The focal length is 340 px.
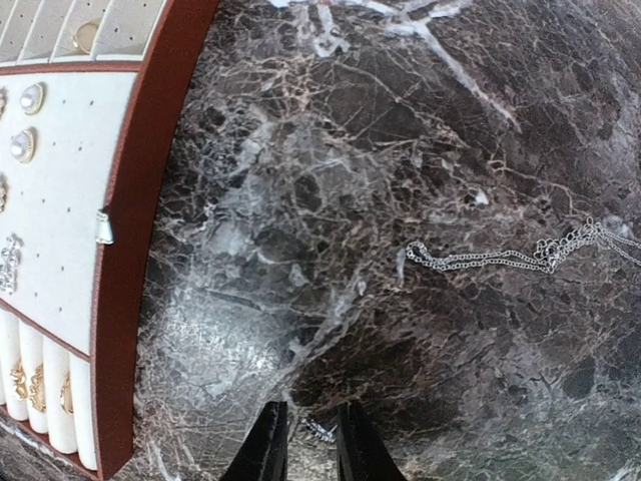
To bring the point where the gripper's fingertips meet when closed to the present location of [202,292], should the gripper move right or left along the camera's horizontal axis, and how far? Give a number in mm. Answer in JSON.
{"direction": "left", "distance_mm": 36}

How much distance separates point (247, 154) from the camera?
0.333 feet

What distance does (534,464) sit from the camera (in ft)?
0.313

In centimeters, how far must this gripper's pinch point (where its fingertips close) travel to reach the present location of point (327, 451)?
2.6

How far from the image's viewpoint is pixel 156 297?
0.110 metres

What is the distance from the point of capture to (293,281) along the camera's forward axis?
4.04 inches

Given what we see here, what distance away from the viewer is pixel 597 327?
0.293ft

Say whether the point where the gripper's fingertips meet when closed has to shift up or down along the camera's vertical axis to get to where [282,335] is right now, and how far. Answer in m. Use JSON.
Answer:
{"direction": "up", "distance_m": 0.023}

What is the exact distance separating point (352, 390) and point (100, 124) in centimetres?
11.2

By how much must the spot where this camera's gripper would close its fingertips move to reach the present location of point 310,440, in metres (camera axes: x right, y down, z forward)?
(0.000, 0.017, 0.013)

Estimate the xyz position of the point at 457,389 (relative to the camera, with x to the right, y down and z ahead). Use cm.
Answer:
(4.8, 4.8, 9.8)

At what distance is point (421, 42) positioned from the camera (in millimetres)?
91

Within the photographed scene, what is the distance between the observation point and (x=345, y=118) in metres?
0.097

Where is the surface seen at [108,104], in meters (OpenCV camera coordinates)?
(-0.058, -0.039, 0.082)

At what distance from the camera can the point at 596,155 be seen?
85mm

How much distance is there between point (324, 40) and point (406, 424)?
12.8cm

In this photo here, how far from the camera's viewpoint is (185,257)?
107mm

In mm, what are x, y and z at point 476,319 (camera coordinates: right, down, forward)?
(51, 24, 96)

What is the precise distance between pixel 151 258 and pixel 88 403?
0.193 ft

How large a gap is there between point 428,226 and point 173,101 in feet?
0.287

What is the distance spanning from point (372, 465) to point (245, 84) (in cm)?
10.9

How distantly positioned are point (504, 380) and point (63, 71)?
181mm
